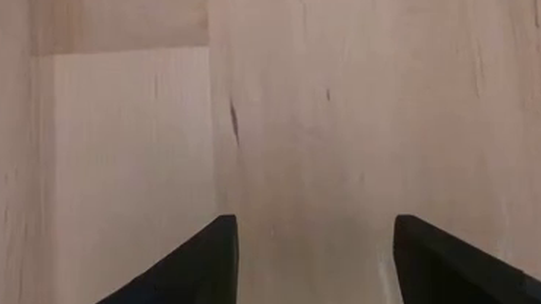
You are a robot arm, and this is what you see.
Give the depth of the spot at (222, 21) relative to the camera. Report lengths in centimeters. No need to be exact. 12 centimeters
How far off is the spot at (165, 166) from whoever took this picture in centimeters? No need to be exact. 12 centimeters
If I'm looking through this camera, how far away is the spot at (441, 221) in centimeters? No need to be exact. 12 centimeters
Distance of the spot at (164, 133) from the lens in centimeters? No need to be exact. 12 centimeters
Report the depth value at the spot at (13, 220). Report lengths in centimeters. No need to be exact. 12 centimeters
